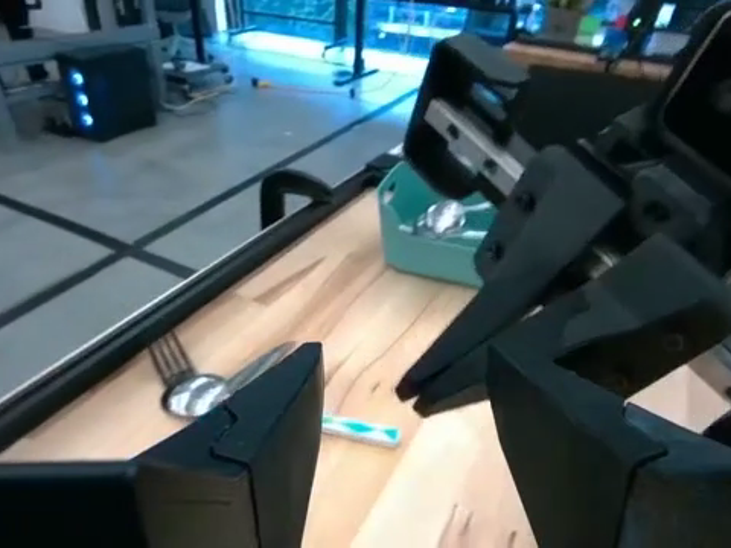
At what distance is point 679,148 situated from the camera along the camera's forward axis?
0.145 metres

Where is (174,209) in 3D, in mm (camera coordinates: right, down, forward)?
(-900, -304, 2314)

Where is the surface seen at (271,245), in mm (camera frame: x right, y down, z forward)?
(-100, -30, 526)

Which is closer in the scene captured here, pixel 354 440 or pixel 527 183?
pixel 527 183

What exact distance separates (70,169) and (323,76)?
2326 millimetres

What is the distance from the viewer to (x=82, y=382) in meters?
0.357

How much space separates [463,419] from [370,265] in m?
0.211

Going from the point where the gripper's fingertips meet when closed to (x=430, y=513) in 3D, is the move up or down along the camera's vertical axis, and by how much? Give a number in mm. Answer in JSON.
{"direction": "down", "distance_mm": 126}

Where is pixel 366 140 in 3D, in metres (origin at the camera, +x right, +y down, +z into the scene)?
(0.004, -0.847, 3.149)

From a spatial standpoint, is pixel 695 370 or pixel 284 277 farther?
pixel 284 277

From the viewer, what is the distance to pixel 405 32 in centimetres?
435.6

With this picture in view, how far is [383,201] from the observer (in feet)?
1.609

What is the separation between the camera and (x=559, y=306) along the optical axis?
125 millimetres

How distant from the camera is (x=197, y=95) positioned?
144.63 inches

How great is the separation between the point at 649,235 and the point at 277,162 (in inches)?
110.94

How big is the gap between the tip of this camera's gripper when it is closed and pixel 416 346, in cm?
31.8

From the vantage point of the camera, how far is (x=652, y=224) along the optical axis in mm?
139

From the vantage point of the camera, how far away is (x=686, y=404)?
0.384 m

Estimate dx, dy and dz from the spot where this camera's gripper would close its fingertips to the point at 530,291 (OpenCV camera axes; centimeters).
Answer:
(3.4, -1.6, 1.9)

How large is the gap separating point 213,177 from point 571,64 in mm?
1815

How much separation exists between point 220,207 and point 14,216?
90.2 centimetres

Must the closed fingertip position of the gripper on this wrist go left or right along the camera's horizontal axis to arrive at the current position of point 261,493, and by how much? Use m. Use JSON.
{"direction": "left", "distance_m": 0.022}

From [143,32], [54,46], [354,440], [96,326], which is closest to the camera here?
[354,440]

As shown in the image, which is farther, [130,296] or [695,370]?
[130,296]

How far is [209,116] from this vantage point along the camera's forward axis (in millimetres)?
3416

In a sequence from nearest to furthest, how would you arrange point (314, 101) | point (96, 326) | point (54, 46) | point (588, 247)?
point (588, 247)
point (96, 326)
point (54, 46)
point (314, 101)

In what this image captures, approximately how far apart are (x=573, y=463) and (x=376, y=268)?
449 millimetres
